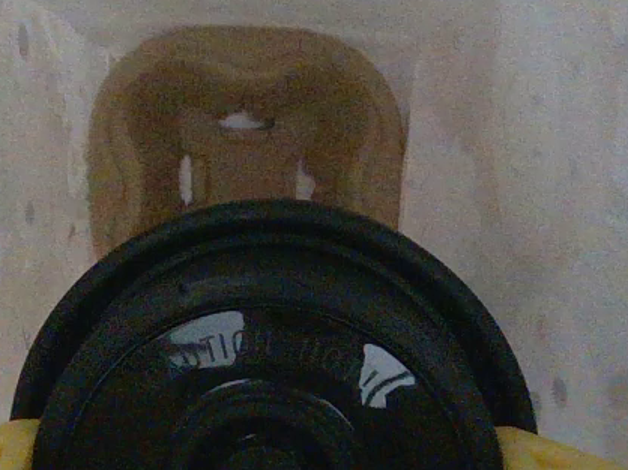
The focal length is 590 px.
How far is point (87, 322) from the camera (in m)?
0.092
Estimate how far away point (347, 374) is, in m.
0.078
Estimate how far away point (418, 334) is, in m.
0.080
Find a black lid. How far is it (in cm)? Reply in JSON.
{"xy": [271, 391], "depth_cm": 7.6}
